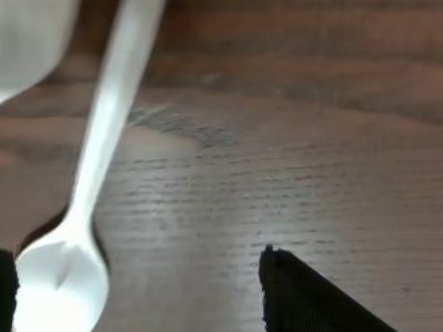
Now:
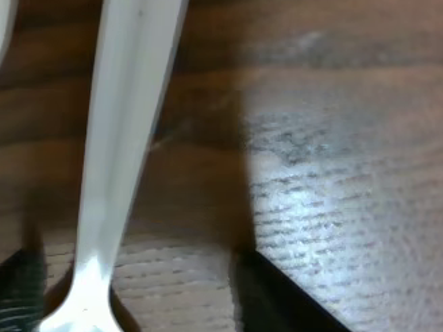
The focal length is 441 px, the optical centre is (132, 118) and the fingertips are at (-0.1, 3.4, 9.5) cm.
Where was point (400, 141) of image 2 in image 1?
[266, 141]
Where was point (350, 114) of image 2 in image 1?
[239, 121]
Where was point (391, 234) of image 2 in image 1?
[266, 201]
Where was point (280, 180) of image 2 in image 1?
[197, 157]
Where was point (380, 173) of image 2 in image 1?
[255, 159]
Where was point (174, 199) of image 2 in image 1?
[133, 162]
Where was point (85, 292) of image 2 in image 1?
[75, 220]
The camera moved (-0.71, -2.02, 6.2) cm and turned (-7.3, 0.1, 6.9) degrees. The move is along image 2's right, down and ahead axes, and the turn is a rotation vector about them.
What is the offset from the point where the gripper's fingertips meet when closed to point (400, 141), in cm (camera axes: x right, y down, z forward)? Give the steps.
In image 1: (266, 141)
Lens distortion: small
Without the rotation = (266, 141) rotated by (7.3, -0.1, -6.9) degrees = (264, 69)
Disparity in x = 264 - 400 = -136 px
Pixels from centre = 264 - 132 = 132 px
Depth = (focal length * move right - pixels from centre * move ahead) / disparity = (441 * (-0.71) - 132 * 6.2) / (-136) = (-313.11 - 818.4) / (-136) = -1131.51 / (-136) = 8.3 cm
Right of the camera = (x - centre x) * depth / focal length = (400 - 132) * 8.3 / 441 = 5.0 cm
Down from the camera = (y - centre y) * depth / focal length = (141 - 118) * 8.3 / 441 = 0.4 cm
From the fingertips = (right, down, depth) - fingertips = (5.0, 0.4, 8.3) - (-0.1, 3.4, 9.5) = (5.1, -3.0, -1.2) cm
Would closing now pinch that exact spot? no
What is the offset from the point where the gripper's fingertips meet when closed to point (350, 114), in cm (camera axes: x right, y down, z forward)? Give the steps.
In image 1: (239, 121)
Lens distortion: small
Without the rotation = (239, 121) rotated by (7.3, -0.1, -6.9) degrees = (235, 52)
Disparity in x = 235 - 350 = -115 px
Pixels from centre = 235 - 132 = 103 px
Depth = (focal length * move right - pixels from centre * move ahead) / disparity = (441 * (-0.71) - 103 * 6.2) / (-115) = (-313.11 - 638.6) / (-115) = -951.71 / (-115) = 8.3 cm
Right of the camera = (x - centre x) * depth / focal length = (350 - 132) * 8.3 / 441 = 4.1 cm
Down from the camera = (y - centre y) * depth / focal length = (114 - 118) * 8.3 / 441 = -0.1 cm
From the fingertips = (right, down, depth) - fingertips = (4.1, -0.1, 8.3) - (-0.1, 3.4, 9.5) = (4.2, -3.5, -1.2) cm
Would closing now pinch that exact spot? no
